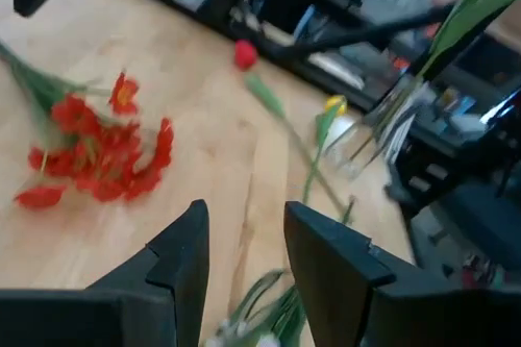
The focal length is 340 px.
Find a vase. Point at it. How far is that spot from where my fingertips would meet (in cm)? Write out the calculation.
Where the fingertips would meet: at (244, 222), depth ≈ 11.0 cm
Vase: at (371, 140), depth ≈ 47.5 cm
Ahead = object depth - fingertip depth = 47.5 - 11.0 = 36.5 cm
Right of the fingertips ≈ 21.3 cm
Down from the fingertips ≈ -5.2 cm
Total distance = √(ahead² + right² + down²) = √(36.5² + 21.3² + (-5.2)²) = 42.6 cm
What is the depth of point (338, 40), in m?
0.569
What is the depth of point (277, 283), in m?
0.302
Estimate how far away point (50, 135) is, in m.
0.297
